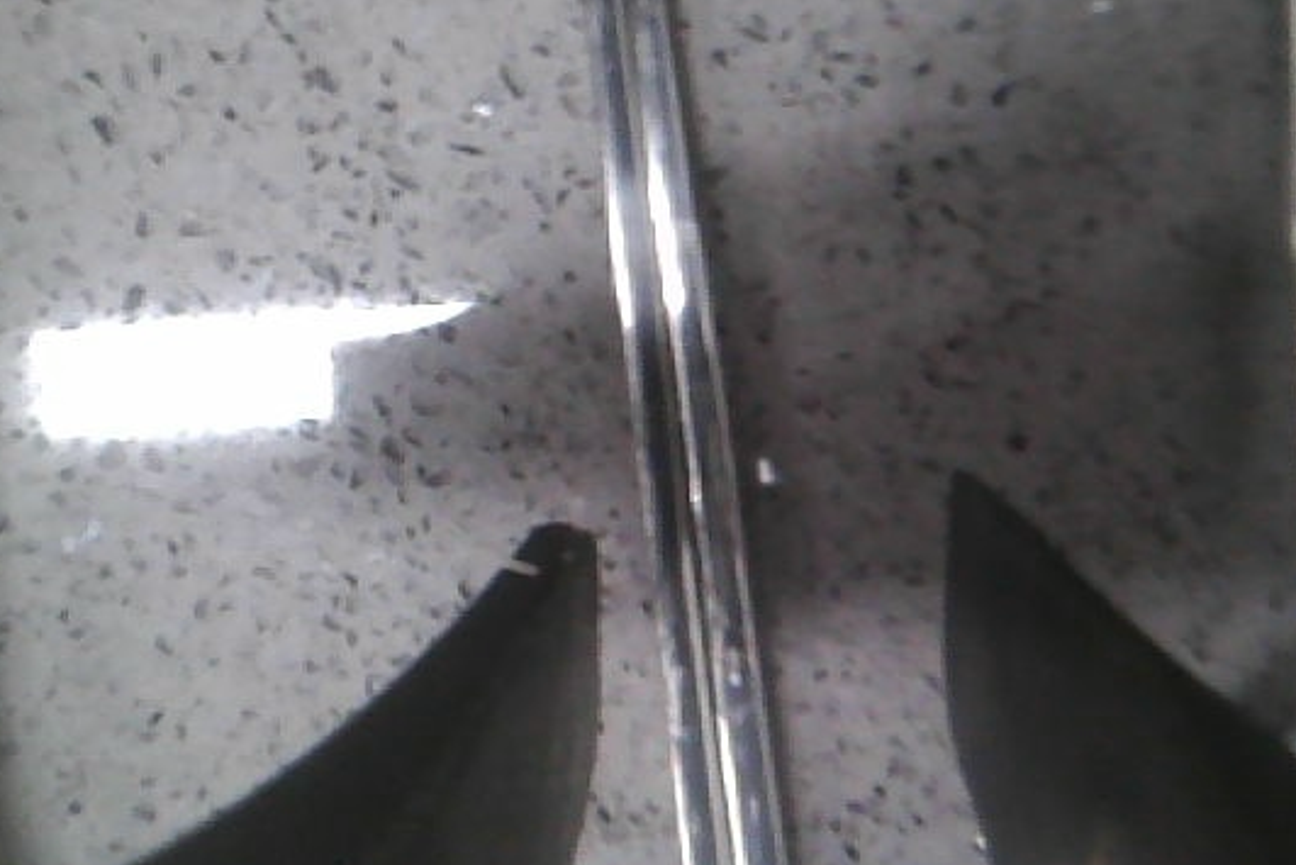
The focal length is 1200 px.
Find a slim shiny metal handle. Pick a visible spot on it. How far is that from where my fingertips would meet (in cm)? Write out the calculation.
Where the fingertips would meet: at (786, 608), depth ≈ 11.7 cm
Slim shiny metal handle: at (722, 746), depth ≈ 15.0 cm
Forward = object depth - fingertip depth = 15.0 - 11.7 = 3.3 cm
Right of the fingertips ≈ -0.7 cm
Down from the fingertips ≈ 2.6 cm
Total distance = √(forward² + right² + down²) = √(3.3² + (-0.7)² + 2.6²) = 4.3 cm
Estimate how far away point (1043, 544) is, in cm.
10.4
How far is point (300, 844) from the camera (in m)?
0.07
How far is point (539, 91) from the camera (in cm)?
13.5
